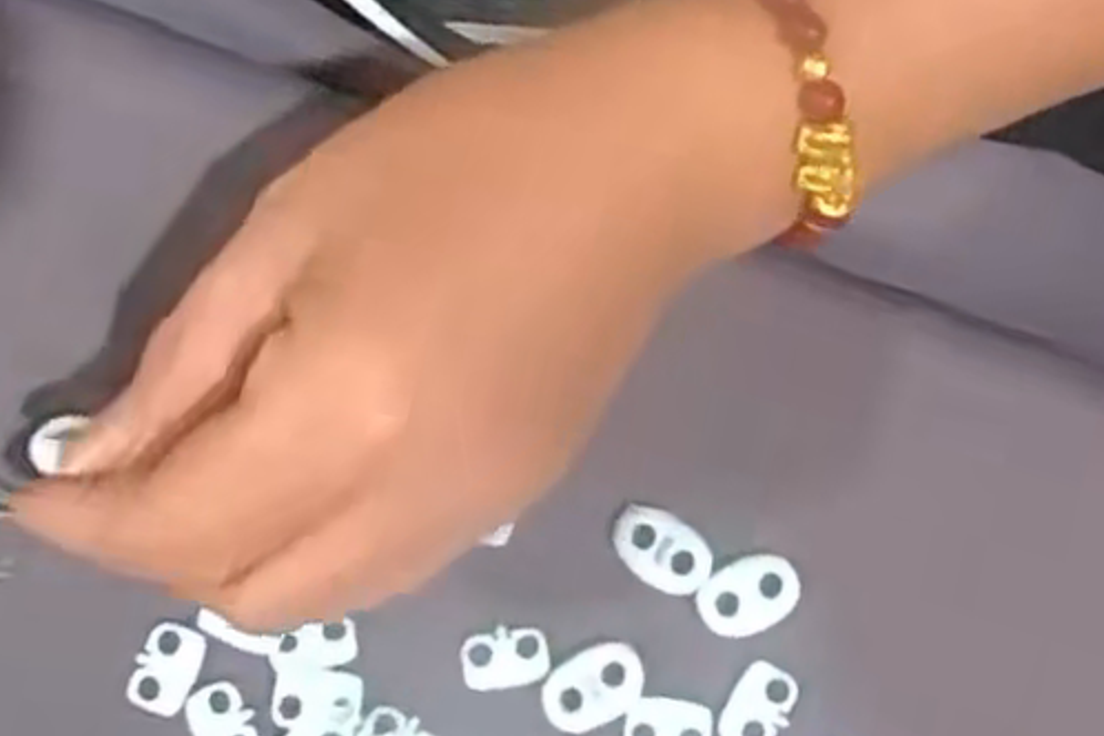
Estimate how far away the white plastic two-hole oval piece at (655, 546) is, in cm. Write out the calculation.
Edges: (613, 525), (707, 577)
Real size ≈ 2.3 cm
Size in pixels = √((707 − 613)² + (577 − 525)²) = 107 px
Focal length ≈ 1400 px
Depth = focal length × real size / size in pixels = 1400 × 2.3 / 107 = 30.1 cm
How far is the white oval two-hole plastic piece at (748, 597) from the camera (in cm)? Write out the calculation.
Edges: (696, 598), (800, 598)
Real size ≈ 2.2 cm
Size in pixels = 800 − 696 = 104 px
Depth = focal length × real size / size in pixels = 1400 × 2.2 / 104 = 29.6 cm
